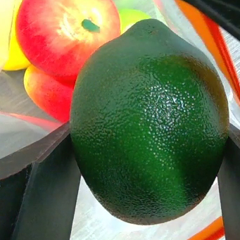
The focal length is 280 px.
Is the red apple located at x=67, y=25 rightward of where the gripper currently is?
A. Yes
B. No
B.
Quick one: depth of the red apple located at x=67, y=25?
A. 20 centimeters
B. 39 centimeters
A.
